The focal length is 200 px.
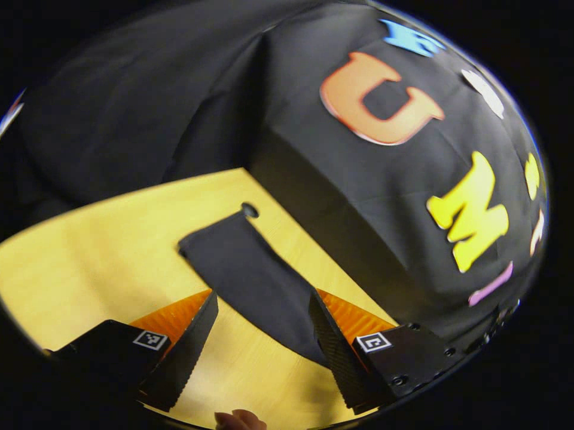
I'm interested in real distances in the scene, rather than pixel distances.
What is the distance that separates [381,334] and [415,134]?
509 millimetres

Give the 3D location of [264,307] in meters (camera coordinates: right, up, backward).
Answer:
(-0.034, -0.173, -0.281)

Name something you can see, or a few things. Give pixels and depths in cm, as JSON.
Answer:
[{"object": "dark jeans", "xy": [253, 281], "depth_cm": 30.8}]

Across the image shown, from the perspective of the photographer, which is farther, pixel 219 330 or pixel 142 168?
pixel 142 168

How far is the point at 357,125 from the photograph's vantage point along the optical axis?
405mm

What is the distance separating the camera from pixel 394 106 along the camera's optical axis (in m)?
0.355

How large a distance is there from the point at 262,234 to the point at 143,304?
306 mm

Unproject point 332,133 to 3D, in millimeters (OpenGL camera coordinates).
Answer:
(118, 230, -429)

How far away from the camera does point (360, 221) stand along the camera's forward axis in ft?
1.597

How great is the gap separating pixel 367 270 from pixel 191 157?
724mm

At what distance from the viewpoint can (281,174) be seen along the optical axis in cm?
52.0

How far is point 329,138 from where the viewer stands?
436 mm

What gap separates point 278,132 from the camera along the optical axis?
0.462 m

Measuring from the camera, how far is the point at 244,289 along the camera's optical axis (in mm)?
283

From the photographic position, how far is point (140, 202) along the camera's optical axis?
0.820 feet

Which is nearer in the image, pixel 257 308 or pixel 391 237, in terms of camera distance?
pixel 257 308

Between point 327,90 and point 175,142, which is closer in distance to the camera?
point 327,90

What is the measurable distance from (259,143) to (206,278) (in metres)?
0.421
